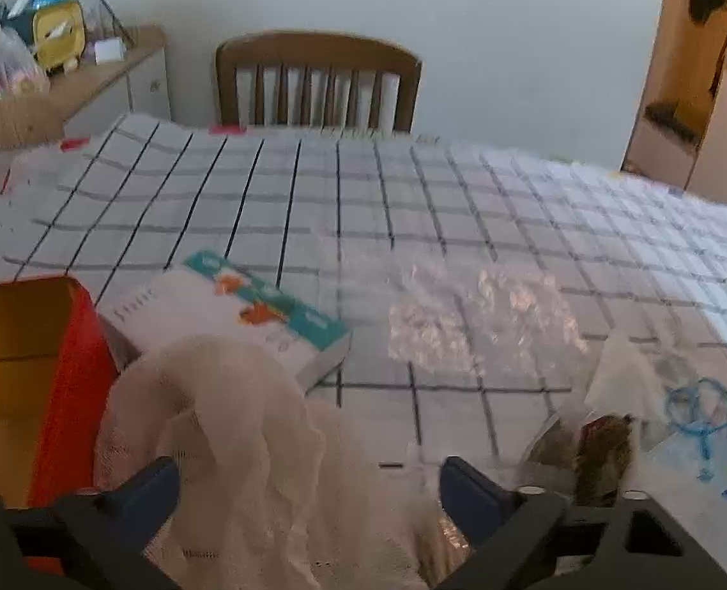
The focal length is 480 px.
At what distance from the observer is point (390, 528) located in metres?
0.16

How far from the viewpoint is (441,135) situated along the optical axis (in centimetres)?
119.7

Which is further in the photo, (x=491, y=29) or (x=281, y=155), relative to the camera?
(x=491, y=29)

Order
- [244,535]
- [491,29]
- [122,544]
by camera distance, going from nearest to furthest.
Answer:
[122,544] → [244,535] → [491,29]

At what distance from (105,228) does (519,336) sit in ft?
1.00

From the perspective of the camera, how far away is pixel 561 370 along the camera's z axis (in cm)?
26.2

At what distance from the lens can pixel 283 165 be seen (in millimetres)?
425

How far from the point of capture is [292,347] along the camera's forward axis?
0.23 m

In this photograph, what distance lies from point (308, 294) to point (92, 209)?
208mm

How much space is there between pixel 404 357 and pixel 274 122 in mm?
975

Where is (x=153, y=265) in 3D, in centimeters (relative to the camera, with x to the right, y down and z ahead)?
(-14.0, -2.2, 30.1)

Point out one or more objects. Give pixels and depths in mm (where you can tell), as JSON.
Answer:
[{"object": "tissue box", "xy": [244, 320], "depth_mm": 234}, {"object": "flat clear bag", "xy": [480, 313]}, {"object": "cream mesh cloth", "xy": [244, 435]}, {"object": "wooden chair", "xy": [314, 77], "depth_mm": 1031}, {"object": "red tin", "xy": [71, 371], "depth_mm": 158}]

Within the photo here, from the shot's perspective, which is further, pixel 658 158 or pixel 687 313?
pixel 658 158

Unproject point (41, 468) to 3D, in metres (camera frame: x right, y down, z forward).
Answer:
(-0.101, 0.053, 0.119)

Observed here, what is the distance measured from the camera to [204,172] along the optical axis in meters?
0.41

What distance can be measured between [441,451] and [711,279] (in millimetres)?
367

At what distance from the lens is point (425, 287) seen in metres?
0.31

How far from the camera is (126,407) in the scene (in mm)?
174
